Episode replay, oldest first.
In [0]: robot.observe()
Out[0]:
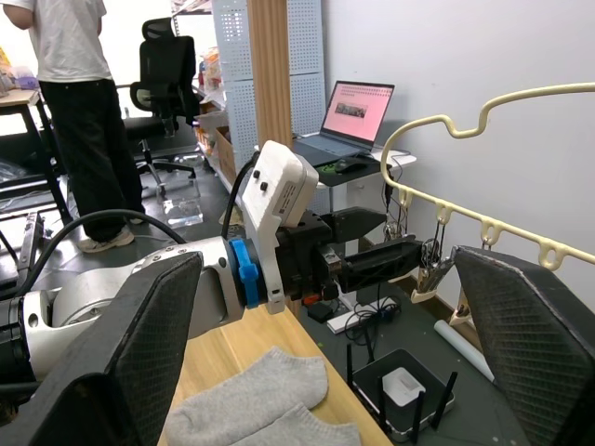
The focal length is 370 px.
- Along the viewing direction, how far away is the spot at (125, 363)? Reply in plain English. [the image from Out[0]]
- The depth of the spot at (125, 363) is 6.2 cm.
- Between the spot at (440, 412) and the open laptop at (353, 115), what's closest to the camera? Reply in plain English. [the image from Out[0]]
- Between the spot at (440, 412) and the open laptop at (353, 115), the one closer to the camera is the spot at (440, 412).
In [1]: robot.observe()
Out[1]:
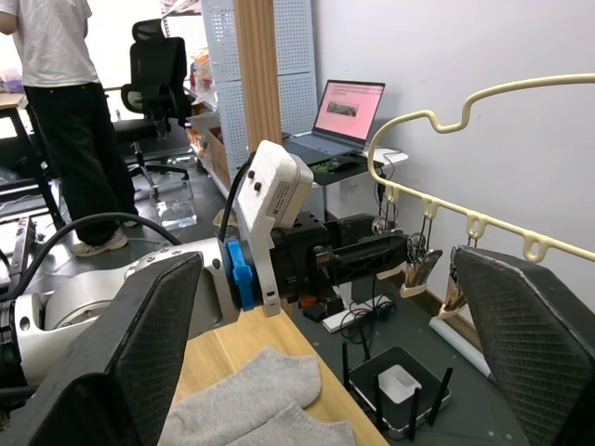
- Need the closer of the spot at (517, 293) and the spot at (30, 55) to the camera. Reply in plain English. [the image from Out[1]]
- For the spot at (517, 293) versus the spot at (30, 55), closer to the camera is the spot at (517, 293).
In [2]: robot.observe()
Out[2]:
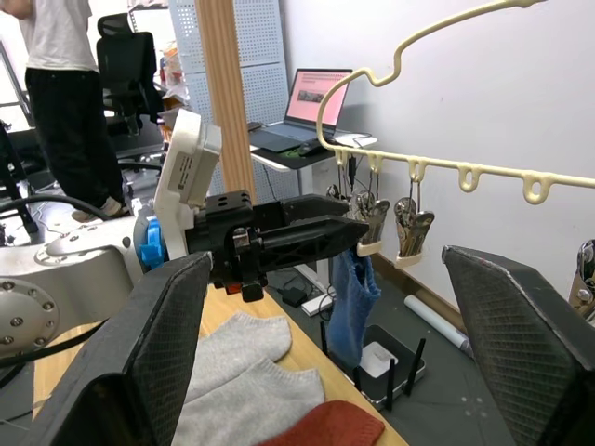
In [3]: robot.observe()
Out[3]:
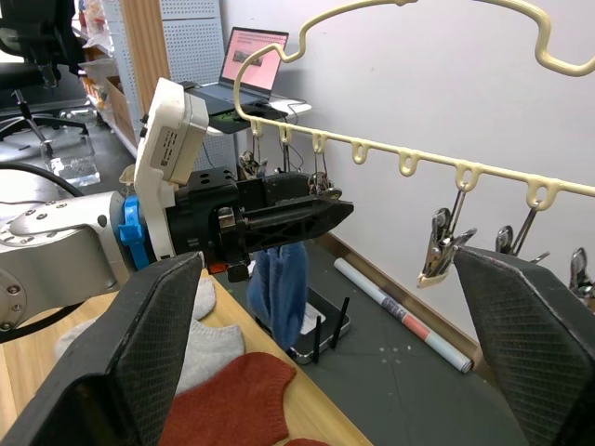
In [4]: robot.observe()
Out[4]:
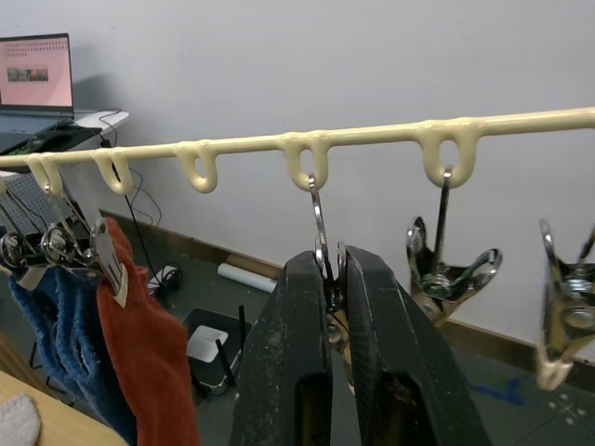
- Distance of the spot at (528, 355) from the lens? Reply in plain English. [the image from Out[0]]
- The spot at (528, 355) is at a depth of 7.4 cm.
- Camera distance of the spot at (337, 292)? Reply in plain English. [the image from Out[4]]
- The z-distance from the camera to the spot at (337, 292) is 9.5 cm.
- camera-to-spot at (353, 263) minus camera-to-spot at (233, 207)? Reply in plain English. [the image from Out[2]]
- Taking the spot at (233, 207) as the reference, the spot at (353, 263) is farther away by 5.0 cm.
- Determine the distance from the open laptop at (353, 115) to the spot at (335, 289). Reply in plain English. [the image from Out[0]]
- The estimated distance from the spot at (335, 289) to the open laptop at (353, 115) is 130.6 cm.
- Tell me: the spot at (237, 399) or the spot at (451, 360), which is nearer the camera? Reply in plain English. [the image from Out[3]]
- Comparing the spot at (237, 399) with the spot at (451, 360), the nearer to the camera is the spot at (237, 399).
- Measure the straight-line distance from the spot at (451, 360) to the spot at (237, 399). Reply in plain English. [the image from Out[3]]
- The estimated distance from the spot at (237, 399) to the spot at (451, 360) is 98.7 cm.
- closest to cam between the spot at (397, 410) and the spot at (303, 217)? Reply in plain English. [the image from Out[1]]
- Looking at the spot at (397, 410) and the spot at (303, 217), the camera sits closer to the spot at (303, 217).
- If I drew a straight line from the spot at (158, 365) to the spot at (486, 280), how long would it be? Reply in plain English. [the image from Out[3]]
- Measured point to point, the spot at (158, 365) and the spot at (486, 280) are 7.7 cm apart.
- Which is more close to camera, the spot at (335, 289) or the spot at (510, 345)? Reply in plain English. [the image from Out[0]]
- From the camera's viewpoint, the closer of the spot at (335, 289) and the spot at (510, 345) is the spot at (510, 345).
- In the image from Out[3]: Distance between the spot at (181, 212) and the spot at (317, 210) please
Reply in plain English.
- Taking depth into account, the spot at (181, 212) and the spot at (317, 210) are 7.9 cm apart.
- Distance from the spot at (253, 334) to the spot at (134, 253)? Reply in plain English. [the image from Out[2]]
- The distance separating the spot at (134, 253) and the spot at (253, 334) is roughly 26.4 cm.
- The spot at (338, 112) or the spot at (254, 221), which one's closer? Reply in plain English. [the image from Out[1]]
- Looking at the spot at (254, 221) and the spot at (338, 112), what sits nearer the lens is the spot at (254, 221).
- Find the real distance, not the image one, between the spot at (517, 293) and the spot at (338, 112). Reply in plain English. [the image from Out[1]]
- In the real scene, the spot at (517, 293) and the spot at (338, 112) are separated by 148.4 cm, point to point.
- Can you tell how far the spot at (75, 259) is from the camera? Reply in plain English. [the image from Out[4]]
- The distance from the camera to the spot at (75, 259) is 16.4 cm.
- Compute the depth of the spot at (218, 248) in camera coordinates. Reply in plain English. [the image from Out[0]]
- The z-distance from the camera to the spot at (218, 248) is 24.4 cm.
